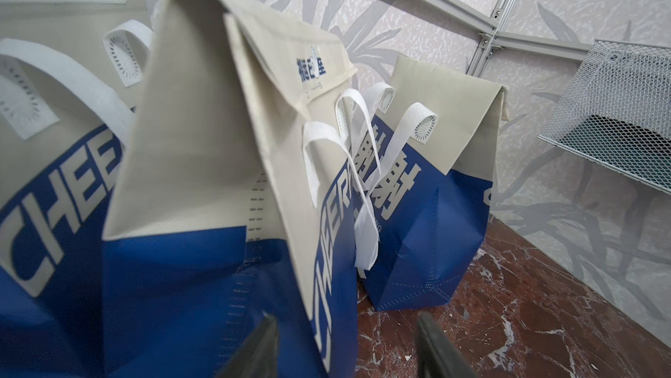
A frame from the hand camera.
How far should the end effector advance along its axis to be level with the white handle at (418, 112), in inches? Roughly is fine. Roughly 7 in.
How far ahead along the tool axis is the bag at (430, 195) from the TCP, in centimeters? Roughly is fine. Approx. 14 cm.
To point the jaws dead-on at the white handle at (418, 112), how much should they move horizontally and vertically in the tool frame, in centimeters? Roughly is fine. Go 7 cm right and 4 cm up.
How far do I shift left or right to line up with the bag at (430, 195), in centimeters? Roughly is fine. About 8 cm right, I think.
